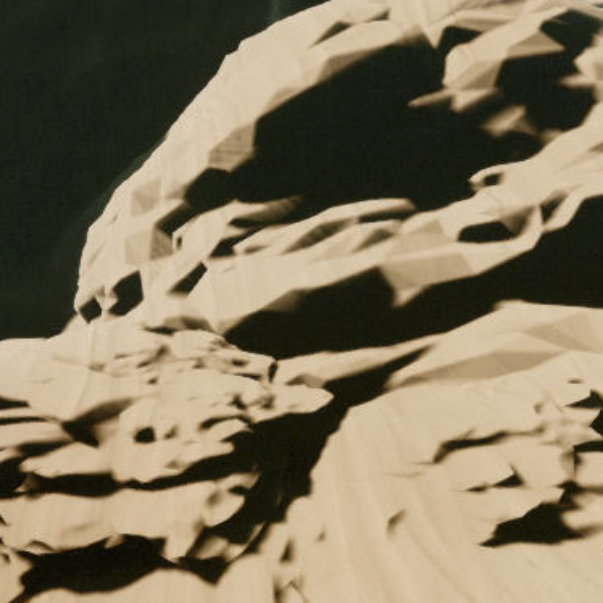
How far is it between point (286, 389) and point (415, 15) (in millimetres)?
11888

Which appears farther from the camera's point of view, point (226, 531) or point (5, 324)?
point (5, 324)

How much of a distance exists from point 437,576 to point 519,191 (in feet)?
32.8

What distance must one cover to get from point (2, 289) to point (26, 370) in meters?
12.4

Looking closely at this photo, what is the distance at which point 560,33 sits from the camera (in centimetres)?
1615

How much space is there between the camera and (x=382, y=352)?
13.0 meters

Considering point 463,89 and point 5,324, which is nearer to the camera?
point 463,89

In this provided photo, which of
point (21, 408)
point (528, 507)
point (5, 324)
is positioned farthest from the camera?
point (5, 324)

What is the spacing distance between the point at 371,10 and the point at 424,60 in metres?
2.38

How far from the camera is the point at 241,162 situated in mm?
14648

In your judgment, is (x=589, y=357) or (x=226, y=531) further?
(x=589, y=357)

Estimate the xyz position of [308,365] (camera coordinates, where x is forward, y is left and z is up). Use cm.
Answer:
(1269, -11, -159)

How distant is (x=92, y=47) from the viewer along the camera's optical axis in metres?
26.1

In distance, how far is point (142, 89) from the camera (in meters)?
27.9

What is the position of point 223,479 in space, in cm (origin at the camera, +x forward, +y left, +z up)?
(968, 154, -348)

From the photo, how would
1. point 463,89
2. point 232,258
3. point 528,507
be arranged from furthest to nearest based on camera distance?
point 463,89
point 232,258
point 528,507

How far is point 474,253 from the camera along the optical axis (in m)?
14.2

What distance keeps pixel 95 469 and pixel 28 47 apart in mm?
23121

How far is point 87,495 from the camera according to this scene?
9117mm

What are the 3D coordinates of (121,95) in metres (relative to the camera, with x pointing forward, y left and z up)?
(27.27, 9.72, 10.93)

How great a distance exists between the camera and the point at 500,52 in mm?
15527

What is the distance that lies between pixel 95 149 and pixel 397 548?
24898mm

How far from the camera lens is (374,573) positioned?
885cm
